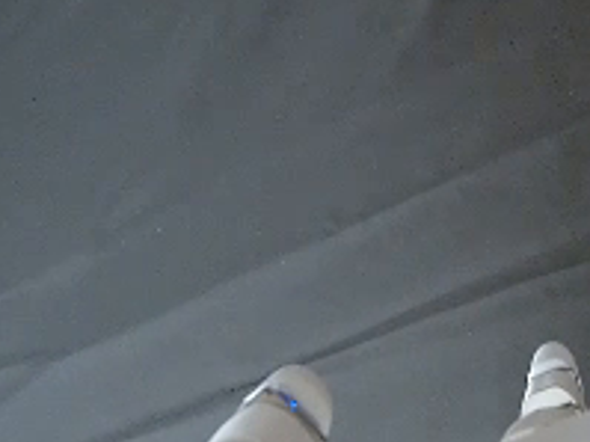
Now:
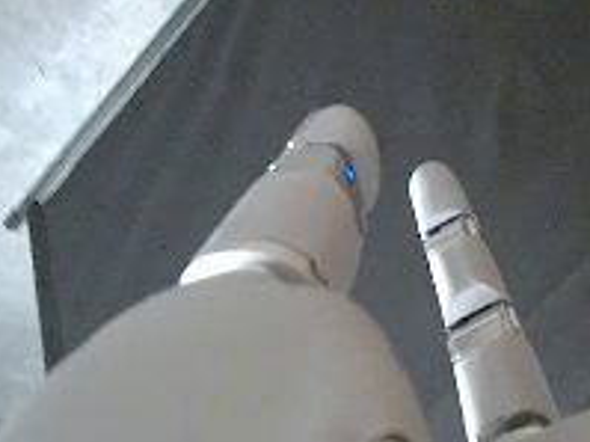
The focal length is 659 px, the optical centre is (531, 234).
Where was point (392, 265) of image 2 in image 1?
[287, 95]
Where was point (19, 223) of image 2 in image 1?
out of view
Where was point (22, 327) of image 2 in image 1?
out of view
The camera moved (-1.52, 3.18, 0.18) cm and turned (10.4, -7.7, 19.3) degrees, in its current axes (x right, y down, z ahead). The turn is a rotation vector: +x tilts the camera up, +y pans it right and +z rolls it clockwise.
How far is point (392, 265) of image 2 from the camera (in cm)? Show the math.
In image 1: (287, 95)
Lens distortion: small, but non-square pixels can throw off triangulation
Depth by eye ≈ 60.3 cm
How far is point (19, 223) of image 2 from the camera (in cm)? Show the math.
In image 1: out of view, so can't triangulate
Depth by eye ≈ 96.7 cm
